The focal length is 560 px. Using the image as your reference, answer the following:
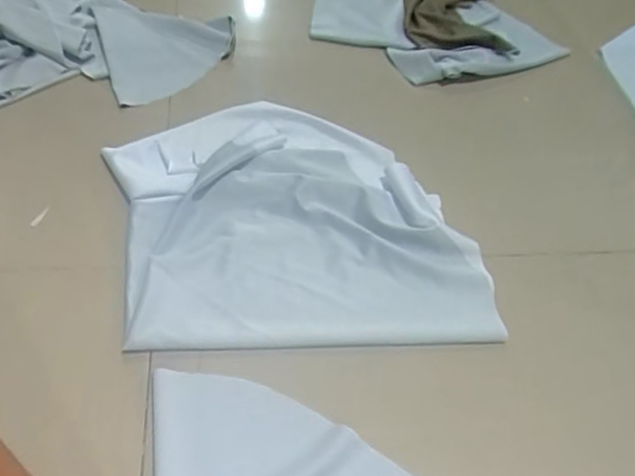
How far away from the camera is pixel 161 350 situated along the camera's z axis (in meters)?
0.46

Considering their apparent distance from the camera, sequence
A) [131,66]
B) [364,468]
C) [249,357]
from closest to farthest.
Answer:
[364,468] < [249,357] < [131,66]

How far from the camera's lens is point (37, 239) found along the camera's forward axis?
515 mm

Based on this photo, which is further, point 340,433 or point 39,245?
point 39,245

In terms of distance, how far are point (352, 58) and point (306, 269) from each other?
0.42 metres

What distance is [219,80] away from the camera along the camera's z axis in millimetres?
711

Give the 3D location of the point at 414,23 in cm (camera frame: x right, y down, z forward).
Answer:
(14.8, -32.7, 86.0)

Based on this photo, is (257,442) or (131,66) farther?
(131,66)

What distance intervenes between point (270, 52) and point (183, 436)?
531mm

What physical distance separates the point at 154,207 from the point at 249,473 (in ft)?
0.87

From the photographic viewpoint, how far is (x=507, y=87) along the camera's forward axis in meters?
0.78

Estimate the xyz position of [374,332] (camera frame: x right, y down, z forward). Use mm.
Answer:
(49, 83, 493)

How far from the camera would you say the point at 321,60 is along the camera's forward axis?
2.658ft

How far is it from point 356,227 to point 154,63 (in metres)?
0.36

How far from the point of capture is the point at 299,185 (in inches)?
22.59

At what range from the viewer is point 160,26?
0.71m

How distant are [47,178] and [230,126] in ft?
0.65

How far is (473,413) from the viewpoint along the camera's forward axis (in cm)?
48.8

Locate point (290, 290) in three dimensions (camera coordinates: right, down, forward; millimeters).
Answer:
(-24, 48, 510)

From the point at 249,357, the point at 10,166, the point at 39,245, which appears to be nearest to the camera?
the point at 249,357

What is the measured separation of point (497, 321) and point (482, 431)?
0.10 meters

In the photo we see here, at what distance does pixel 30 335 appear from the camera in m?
0.46

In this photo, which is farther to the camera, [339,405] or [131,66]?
[131,66]
